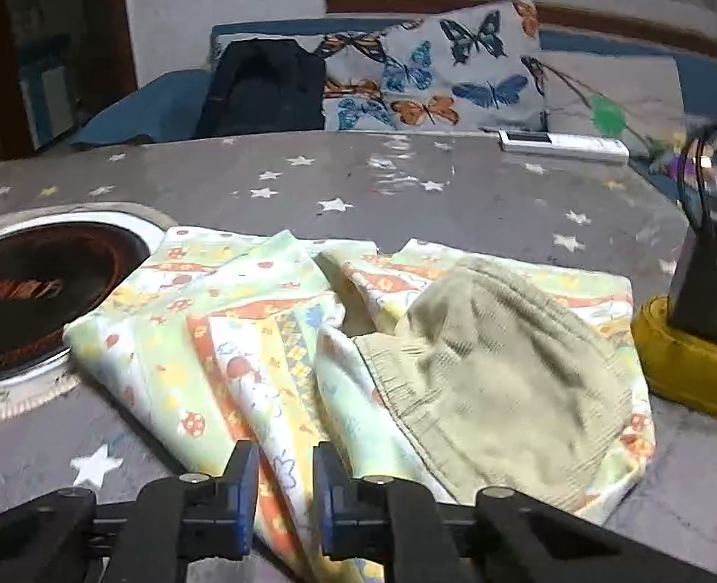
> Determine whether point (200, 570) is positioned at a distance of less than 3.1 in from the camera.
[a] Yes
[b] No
[b] No
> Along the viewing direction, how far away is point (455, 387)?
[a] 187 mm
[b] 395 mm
[a] 187 mm
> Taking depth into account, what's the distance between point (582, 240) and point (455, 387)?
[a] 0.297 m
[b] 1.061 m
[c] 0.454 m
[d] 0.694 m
[a] 0.297 m
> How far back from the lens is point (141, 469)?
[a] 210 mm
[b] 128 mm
[a] 210 mm
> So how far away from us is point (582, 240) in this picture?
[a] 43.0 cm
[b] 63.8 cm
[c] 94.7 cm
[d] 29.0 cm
[a] 43.0 cm
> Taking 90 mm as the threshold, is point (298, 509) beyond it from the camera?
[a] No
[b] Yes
[b] Yes
